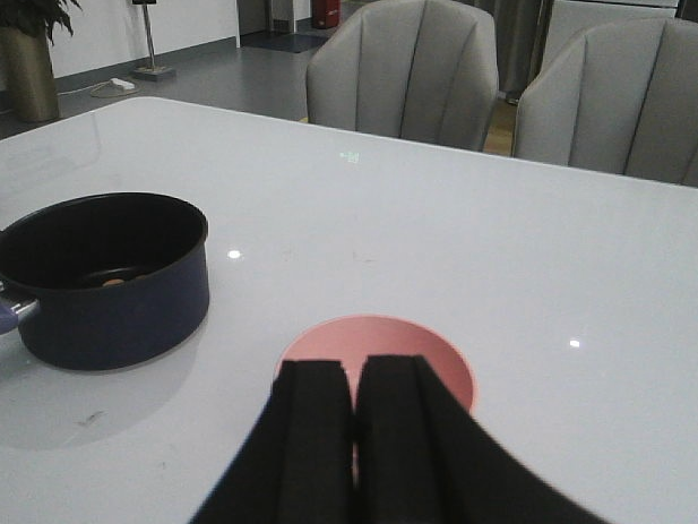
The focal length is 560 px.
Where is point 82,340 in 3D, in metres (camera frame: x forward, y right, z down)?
(0.429, -0.205, 0.060)

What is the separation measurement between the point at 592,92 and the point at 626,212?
0.570 metres

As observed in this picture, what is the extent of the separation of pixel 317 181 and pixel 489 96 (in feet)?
2.020

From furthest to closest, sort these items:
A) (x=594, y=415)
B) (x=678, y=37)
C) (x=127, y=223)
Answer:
(x=678, y=37) > (x=127, y=223) > (x=594, y=415)

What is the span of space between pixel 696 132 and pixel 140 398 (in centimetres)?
115.4

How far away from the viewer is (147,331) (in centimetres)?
44.5

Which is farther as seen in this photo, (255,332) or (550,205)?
(550,205)

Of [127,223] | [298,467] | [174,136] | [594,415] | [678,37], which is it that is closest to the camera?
[298,467]

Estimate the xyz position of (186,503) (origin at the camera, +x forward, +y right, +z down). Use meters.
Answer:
(0.357, -0.103, 0.152)

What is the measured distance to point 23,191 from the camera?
2.433ft

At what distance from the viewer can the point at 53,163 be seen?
826mm

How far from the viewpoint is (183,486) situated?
14.44 inches

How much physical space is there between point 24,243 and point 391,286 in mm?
339

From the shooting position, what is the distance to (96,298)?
15.98 inches

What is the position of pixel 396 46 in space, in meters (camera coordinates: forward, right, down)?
(1.382, 0.118, -0.535)

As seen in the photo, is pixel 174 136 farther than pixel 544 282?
Yes

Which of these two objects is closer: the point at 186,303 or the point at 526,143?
the point at 186,303

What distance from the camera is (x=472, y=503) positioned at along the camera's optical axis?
0.067 metres

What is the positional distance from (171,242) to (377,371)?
1.609ft

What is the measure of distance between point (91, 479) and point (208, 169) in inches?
21.00

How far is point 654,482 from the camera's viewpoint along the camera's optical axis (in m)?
0.381

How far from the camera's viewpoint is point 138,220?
55.2 cm

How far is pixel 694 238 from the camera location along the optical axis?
674 millimetres
